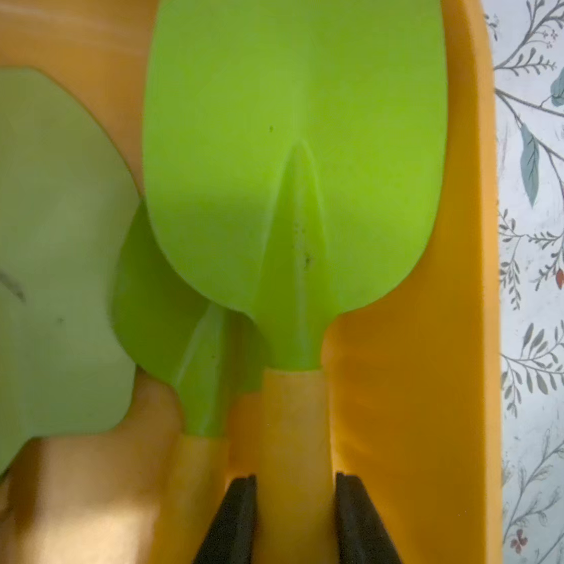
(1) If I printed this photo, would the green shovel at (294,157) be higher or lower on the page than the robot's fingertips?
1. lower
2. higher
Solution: 2. higher
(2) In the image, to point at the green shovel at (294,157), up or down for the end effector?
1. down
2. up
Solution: 2. up
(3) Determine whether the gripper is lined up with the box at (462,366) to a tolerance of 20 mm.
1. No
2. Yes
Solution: 1. No
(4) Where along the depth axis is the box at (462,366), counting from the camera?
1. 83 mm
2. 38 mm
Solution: 1. 83 mm
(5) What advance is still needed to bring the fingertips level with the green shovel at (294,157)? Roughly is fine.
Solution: 24 mm
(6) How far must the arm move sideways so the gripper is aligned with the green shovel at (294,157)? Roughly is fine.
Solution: right by 1 mm
